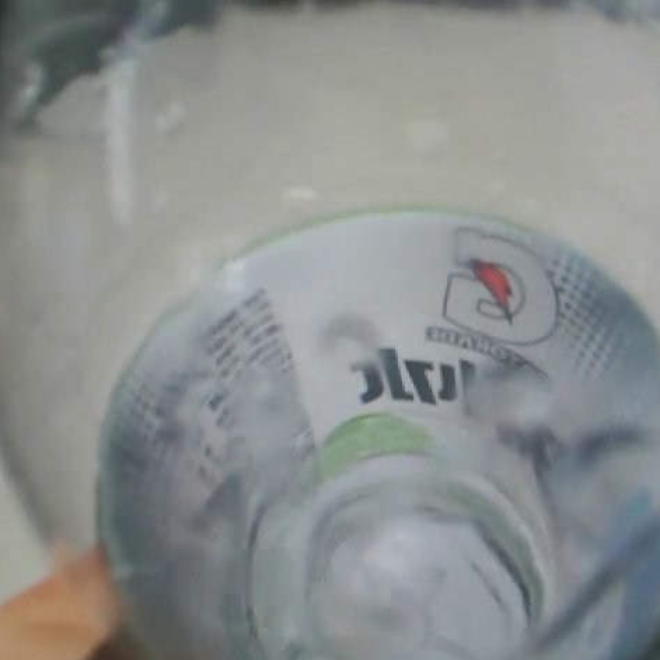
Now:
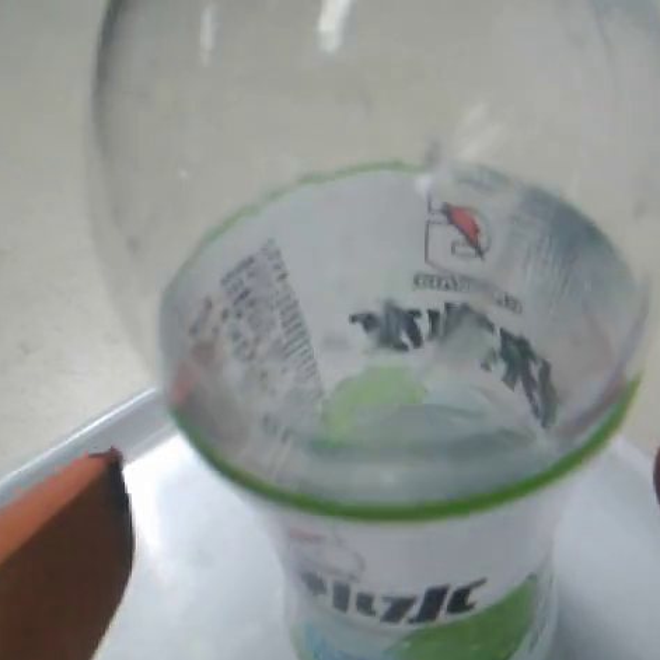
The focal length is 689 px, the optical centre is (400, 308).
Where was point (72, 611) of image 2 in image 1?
on the gripper
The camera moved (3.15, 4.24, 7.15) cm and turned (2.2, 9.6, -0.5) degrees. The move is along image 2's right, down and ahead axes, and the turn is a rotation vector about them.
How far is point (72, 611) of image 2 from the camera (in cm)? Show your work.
Same point in image 1: it moves with the camera, so can't triangulate
Estimated depth ≈ 8.8 cm
